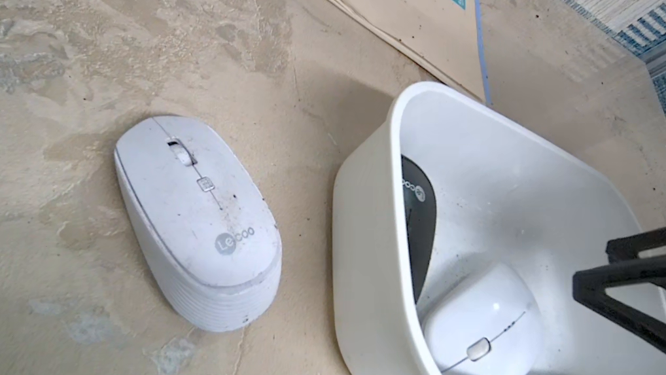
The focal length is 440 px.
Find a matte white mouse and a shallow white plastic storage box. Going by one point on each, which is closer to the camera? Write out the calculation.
Matte white mouse: at (207, 231), depth ~ 18.1 cm
Shallow white plastic storage box: at (529, 206), depth ~ 32.6 cm
Compare the depths: 18.1 < 32.6
Closer to the camera: matte white mouse
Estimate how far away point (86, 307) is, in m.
0.176
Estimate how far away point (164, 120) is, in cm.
20.5
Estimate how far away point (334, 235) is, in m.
0.241
